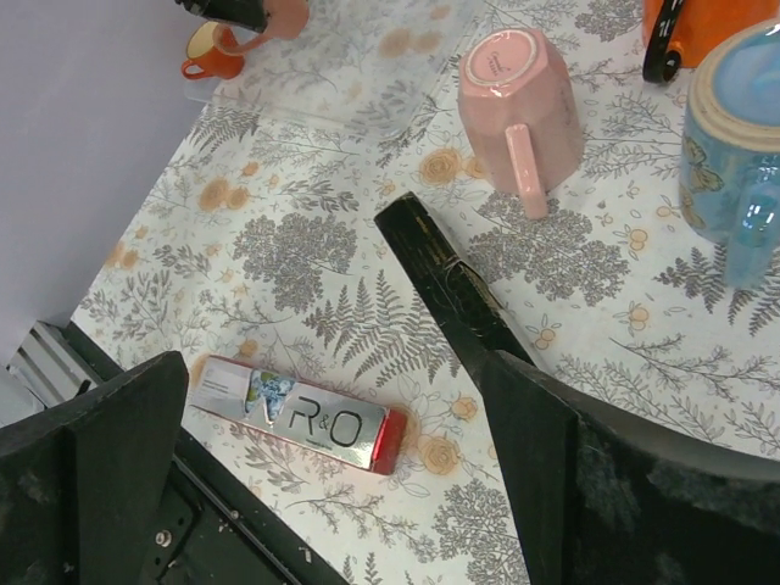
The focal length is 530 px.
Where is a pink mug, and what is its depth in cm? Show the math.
Location: (518, 112)
Opposite edges: (499, 32), (544, 215)
Size in pixels = √((544 − 499)² + (215 − 32)²) = 188 px
Physical size ≈ 13.1 cm
Depth = focal length × physical size / size in pixels = 530 × 13.1 / 188 = 36.9 cm
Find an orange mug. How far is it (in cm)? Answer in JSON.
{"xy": [217, 63], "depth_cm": 66.9}
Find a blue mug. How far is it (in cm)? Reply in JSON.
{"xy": [762, 173], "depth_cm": 26.4}
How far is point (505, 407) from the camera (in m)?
0.130
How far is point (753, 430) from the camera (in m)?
0.306
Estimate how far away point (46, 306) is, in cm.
71.5
